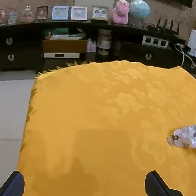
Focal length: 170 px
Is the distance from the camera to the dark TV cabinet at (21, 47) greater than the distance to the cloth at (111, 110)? yes
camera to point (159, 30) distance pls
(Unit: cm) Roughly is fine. about 136 centimeters
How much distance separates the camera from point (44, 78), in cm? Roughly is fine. about 46 centimeters
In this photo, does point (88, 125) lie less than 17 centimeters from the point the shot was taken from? no
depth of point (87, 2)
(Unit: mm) about 1461 millimeters
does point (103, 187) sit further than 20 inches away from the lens no
